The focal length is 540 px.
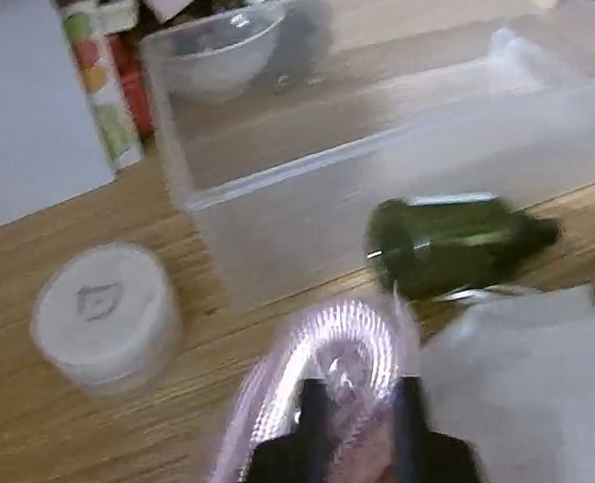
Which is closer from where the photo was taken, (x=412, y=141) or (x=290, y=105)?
(x=412, y=141)

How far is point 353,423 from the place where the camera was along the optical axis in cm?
14.2

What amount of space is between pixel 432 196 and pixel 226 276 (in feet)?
0.304

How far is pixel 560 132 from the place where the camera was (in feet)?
0.726

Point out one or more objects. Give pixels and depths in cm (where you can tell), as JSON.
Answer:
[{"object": "clear bag", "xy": [278, 358]}, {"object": "round lidded tub", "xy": [103, 318], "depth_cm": 20.8}]

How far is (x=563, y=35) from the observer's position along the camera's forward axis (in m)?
0.297

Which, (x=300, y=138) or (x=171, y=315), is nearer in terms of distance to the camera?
(x=171, y=315)

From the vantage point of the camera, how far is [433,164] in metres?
0.209

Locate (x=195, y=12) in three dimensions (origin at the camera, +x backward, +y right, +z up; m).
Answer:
(-0.319, -0.068, 0.146)

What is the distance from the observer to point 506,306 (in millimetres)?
187

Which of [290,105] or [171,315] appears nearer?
[171,315]

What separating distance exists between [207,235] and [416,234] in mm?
77

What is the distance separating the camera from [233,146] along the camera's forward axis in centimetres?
32.3

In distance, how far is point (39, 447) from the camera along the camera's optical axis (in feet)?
0.654

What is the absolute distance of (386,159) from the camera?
7.76 inches

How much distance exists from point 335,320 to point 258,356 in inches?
2.69

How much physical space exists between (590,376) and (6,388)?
9.67 inches

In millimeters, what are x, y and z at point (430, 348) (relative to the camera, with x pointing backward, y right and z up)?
(-190, 48, -39)
